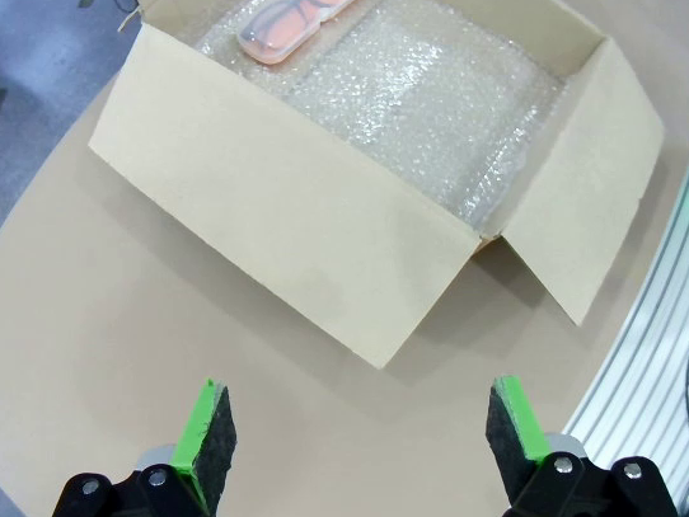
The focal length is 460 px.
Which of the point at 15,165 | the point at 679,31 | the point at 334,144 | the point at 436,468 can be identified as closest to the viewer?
the point at 334,144

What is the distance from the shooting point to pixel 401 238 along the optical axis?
32.7cm

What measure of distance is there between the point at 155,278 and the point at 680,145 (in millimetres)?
610

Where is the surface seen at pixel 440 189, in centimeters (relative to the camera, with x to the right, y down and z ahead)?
(8.8, -6.3, 41.3)

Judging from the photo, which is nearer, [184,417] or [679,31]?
[184,417]

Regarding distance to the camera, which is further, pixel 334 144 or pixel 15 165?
pixel 15 165

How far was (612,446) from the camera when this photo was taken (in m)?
0.519

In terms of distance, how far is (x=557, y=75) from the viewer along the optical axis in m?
0.442

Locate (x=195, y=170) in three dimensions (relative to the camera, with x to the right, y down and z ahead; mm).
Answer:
(-122, -72, 359)

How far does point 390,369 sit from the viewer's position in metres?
0.397

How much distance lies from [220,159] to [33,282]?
254mm

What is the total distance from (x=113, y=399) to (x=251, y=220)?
0.221m

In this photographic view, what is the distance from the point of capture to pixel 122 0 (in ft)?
4.903

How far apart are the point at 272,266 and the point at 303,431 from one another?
150 millimetres

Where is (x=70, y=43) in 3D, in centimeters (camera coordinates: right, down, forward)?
(-107.4, -85.0, 145.0)

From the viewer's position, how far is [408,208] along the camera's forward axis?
12.65 inches

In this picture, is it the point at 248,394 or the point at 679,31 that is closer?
the point at 248,394

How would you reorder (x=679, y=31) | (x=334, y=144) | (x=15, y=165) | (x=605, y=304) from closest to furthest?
(x=334, y=144), (x=605, y=304), (x=679, y=31), (x=15, y=165)

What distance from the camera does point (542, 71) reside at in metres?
0.445

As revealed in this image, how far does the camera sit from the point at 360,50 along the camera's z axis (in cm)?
44.3

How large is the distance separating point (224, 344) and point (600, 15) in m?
0.596

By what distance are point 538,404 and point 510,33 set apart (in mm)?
384

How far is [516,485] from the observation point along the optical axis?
0.101 metres
